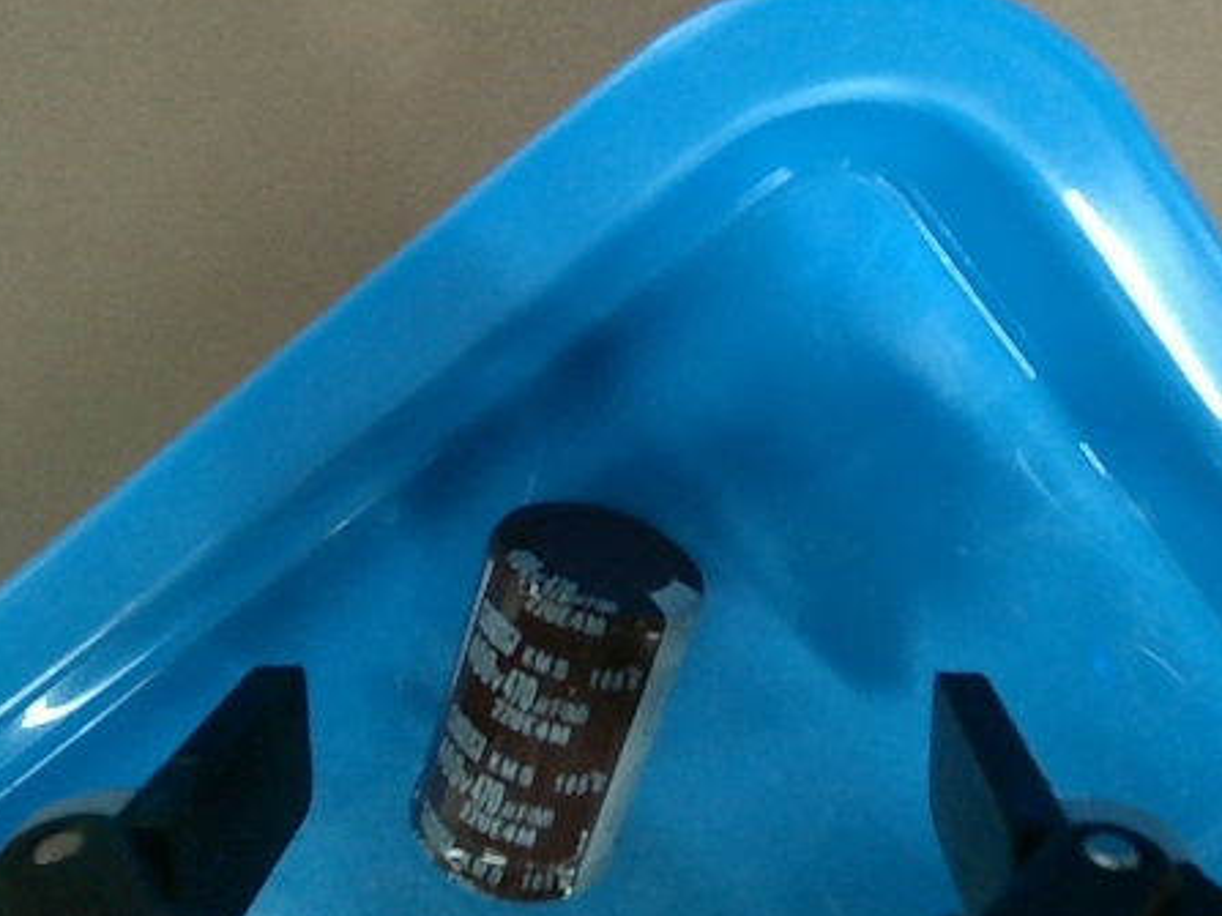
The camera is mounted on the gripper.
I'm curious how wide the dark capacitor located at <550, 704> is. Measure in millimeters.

27 millimeters

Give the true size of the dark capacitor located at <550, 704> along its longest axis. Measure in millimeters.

52 millimeters

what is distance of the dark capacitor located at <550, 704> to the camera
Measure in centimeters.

13.1 centimeters

